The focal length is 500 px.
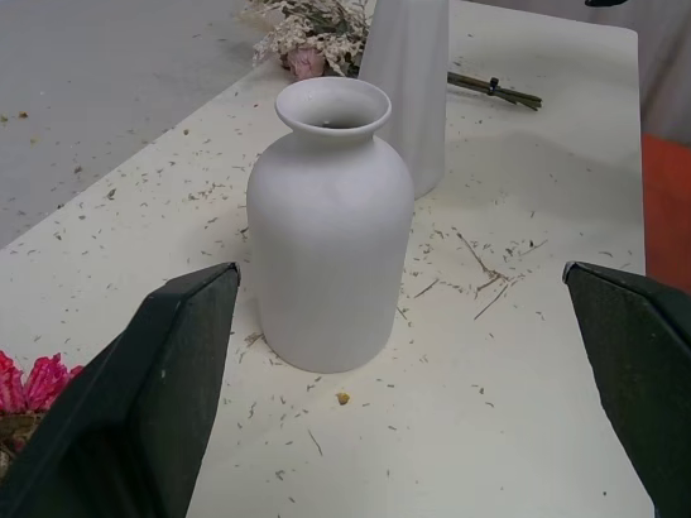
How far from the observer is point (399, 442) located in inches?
9.54

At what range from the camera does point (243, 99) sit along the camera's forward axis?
1.561 ft

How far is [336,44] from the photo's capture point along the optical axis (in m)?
0.45

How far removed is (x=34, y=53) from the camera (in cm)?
53.1

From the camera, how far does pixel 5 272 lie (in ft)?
1.01

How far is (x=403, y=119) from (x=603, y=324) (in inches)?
10.11

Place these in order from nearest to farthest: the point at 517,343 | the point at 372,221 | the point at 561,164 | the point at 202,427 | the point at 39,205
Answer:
the point at 202,427, the point at 372,221, the point at 517,343, the point at 39,205, the point at 561,164

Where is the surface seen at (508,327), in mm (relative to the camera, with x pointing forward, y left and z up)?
(293, -96, -41)

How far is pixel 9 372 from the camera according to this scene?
197 millimetres

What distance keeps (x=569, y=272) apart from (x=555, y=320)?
0.21 m

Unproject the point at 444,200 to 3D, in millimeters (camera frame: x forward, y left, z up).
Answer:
(379, -75, 45)

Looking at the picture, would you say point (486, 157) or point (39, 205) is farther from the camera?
point (486, 157)

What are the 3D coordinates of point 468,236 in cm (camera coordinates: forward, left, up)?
(35.0, -8.6, 1.6)

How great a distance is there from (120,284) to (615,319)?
286mm

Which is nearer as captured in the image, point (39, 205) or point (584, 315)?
point (584, 315)

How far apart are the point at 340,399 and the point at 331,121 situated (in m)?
0.14

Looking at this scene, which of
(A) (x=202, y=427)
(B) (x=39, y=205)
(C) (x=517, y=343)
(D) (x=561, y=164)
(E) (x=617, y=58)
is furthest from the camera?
(E) (x=617, y=58)

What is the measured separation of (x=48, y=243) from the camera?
32.9 cm

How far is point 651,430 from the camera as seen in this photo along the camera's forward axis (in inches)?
2.98

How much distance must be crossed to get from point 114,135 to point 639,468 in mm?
443

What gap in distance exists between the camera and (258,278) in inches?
9.40

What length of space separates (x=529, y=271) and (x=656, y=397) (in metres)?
0.27

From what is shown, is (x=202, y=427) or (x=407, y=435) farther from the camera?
(x=407, y=435)
